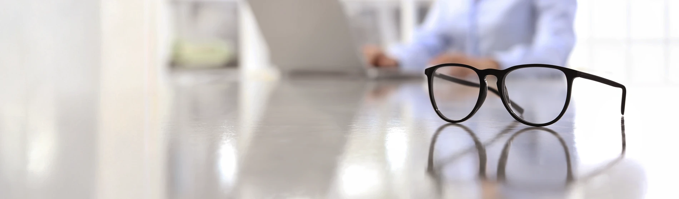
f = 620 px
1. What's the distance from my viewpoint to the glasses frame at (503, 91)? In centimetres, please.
Roughly 48.4 cm.
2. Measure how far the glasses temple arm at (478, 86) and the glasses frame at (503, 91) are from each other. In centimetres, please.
Roughly 5.2 cm.
